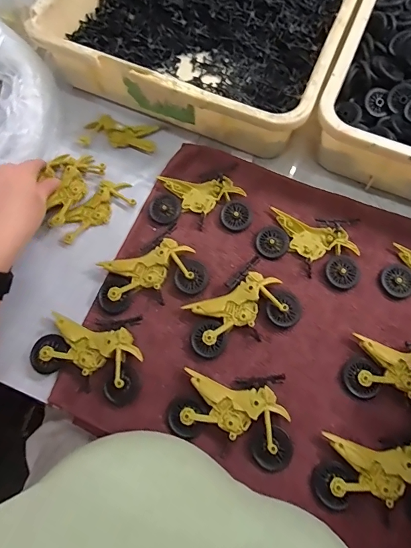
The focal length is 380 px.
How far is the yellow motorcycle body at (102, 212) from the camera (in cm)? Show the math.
Opposite edges: (61, 242), (131, 198)
Physical size ≈ 10.0 cm
Size in the image = √((131 - 61)² + (242 - 198)²) = 83 px
Distance = focal length · physical size / size in the image = 380 · 10.0 / 83 = 45.8 cm
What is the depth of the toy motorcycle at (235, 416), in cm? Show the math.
Opposite edges: (190, 382), (290, 416)
Physical size ≈ 10.2 cm
Size in the image = √((290 - 190)² + (416 - 382)²) = 106 px
Distance = focal length · physical size / size in the image = 380 · 10.2 / 106 = 36.6 cm
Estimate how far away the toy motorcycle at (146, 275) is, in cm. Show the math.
Opposite edges: (101, 306), (192, 271)
Physical size ≈ 10.8 cm
Size in the image = √((192 - 101)² + (306 - 271)²) = 97 px
Distance = focal length · physical size / size in the image = 380 · 10.8 / 97 = 42.3 cm
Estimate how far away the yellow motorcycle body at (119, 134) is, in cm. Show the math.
Opposite edges: (80, 137), (156, 146)
Physical size ≈ 10.0 cm
Size in the image = √((156 - 80)² + (146 - 137)²) = 77 px
Distance = focal length · physical size / size in the image = 380 · 10.0 / 77 = 49.4 cm
